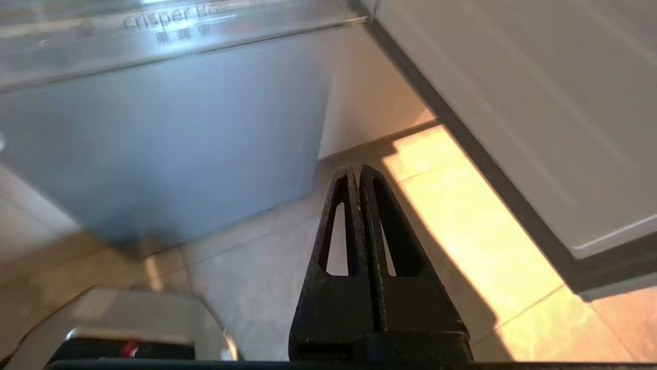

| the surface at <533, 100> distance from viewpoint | 267 mm |
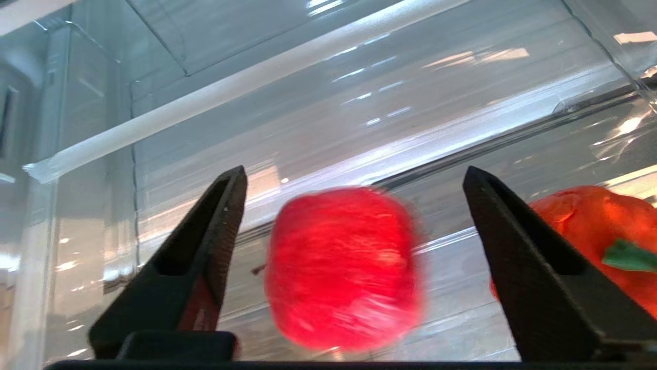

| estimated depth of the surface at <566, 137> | 253 mm |
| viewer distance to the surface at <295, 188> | 258 mm |
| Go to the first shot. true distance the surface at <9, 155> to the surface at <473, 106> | 681 mm |
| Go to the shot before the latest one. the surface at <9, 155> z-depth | 517 mm |
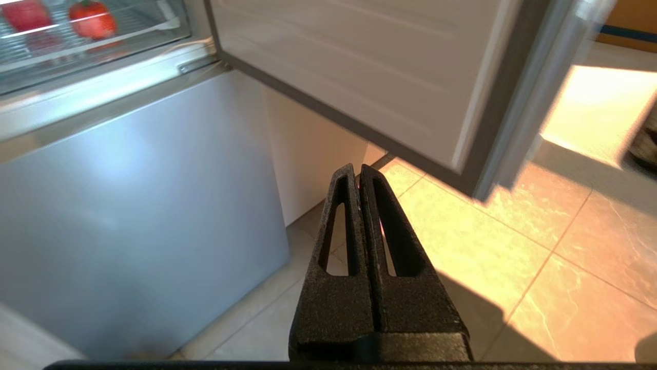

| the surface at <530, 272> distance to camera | 1177 mm |
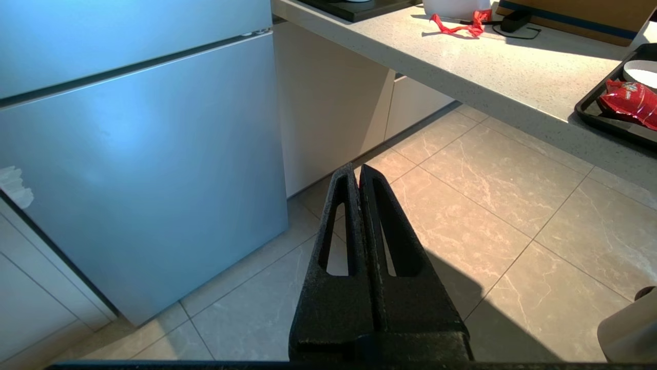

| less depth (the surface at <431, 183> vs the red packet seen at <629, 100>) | the red packet seen at <629, 100> |
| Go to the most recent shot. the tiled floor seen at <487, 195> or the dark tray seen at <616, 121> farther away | the tiled floor |
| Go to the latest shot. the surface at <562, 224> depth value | 1376 mm |
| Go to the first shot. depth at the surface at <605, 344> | 1078 mm |
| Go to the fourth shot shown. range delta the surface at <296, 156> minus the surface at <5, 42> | 729 mm |
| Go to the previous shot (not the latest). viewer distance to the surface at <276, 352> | 1012 mm |
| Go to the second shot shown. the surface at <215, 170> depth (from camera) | 262 mm |
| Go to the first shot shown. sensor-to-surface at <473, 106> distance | 322 mm |
